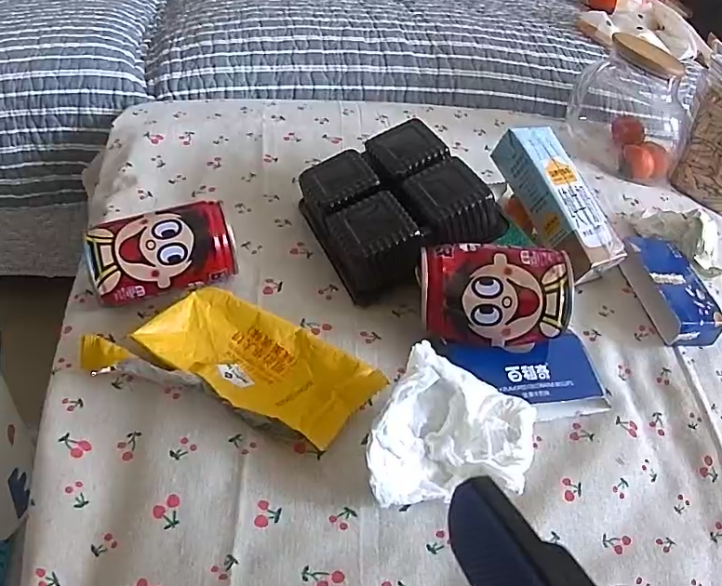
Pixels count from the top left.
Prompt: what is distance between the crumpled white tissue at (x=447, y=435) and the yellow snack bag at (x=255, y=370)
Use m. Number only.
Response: 0.105

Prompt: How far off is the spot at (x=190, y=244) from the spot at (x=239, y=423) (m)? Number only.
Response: 0.106

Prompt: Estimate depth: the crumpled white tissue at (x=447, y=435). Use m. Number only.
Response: 0.265

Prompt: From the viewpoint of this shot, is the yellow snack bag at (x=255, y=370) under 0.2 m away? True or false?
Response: False.

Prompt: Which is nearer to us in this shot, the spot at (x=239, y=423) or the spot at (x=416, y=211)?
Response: spot at (x=239, y=423)

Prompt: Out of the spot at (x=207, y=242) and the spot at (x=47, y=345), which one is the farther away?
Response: spot at (x=47, y=345)

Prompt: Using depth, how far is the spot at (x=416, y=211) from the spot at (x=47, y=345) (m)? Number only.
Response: 0.519

